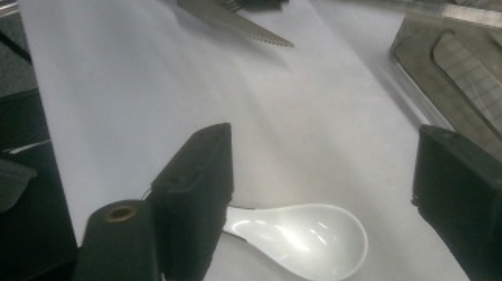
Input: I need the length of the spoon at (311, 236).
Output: It's 65 millimeters long.
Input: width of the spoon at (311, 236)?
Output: 37 millimeters, roughly.
